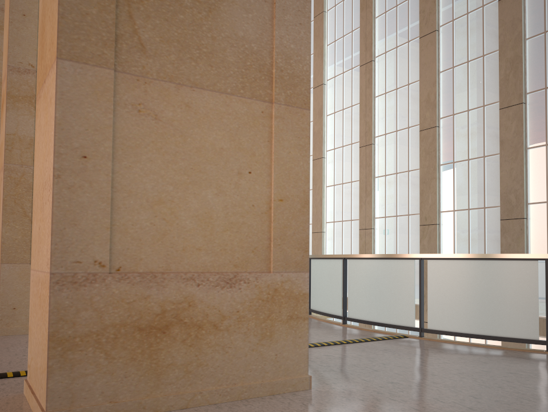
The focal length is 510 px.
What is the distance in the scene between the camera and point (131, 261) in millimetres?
5203

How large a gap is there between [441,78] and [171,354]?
16.2m

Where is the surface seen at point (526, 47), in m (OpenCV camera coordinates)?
(7.70, -4.82, 15.74)

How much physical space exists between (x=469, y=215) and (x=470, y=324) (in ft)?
25.9

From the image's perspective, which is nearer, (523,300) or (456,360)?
(456,360)

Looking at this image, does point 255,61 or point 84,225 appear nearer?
point 84,225

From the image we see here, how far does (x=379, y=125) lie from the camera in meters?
21.0

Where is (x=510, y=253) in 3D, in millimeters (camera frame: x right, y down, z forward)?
(7240, 1448, 15434)

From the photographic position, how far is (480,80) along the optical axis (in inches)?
671

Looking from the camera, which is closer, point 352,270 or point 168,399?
point 168,399

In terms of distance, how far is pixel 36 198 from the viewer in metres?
5.83

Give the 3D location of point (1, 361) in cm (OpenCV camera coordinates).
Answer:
(-418, 239, 763)

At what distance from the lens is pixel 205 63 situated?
19.2 feet

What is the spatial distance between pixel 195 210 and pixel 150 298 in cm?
108

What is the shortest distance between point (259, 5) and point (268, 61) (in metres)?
0.68

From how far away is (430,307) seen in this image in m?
10.4

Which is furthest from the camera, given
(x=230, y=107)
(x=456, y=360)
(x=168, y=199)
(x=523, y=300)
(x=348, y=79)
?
(x=348, y=79)

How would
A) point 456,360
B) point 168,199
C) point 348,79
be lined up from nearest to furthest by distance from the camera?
point 168,199 < point 456,360 < point 348,79

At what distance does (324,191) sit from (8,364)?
58.4 feet

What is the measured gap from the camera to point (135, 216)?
527 centimetres

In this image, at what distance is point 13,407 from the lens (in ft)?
17.3

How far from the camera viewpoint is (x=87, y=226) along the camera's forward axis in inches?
196

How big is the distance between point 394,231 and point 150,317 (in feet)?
51.8
